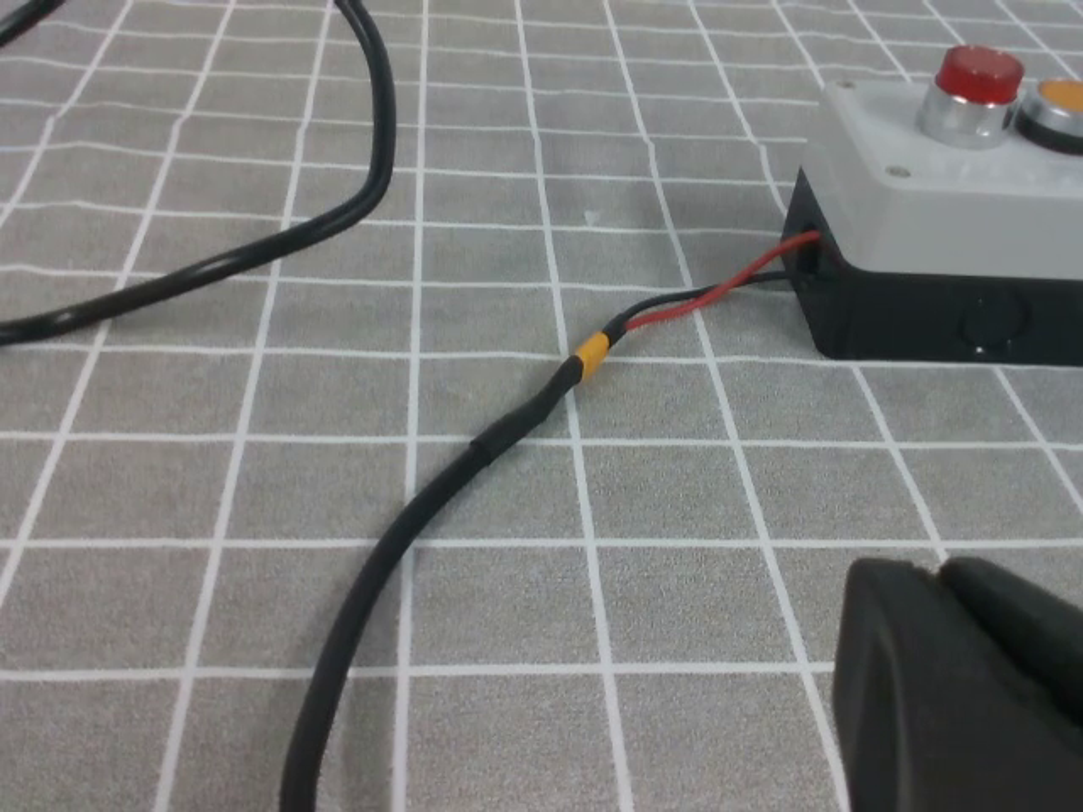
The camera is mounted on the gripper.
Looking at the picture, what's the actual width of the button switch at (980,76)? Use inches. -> 1.0 in
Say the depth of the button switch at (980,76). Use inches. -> 12.0 in
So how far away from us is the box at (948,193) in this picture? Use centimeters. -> 29.9 cm
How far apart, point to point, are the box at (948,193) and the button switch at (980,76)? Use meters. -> 0.038 m
